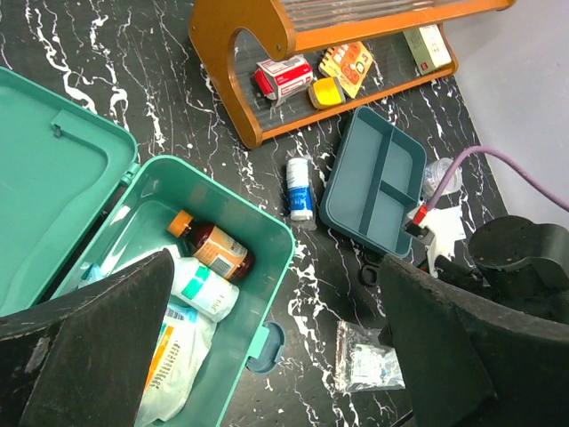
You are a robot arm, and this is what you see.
Distance between end-effector fingertips and the brown bottle located at [216, 249]? (Unit: mm)
242 millimeters

Check which is nearer my gripper tips — the orange cap located at [179, 224] or the small packet located at [366, 364].
The orange cap

The white bottle located at [198, 286] is how far from the camera? (Unit: mm)
363 millimeters

For the next grasp on the white bottle located at [198, 286], shift left or shift right?
Left

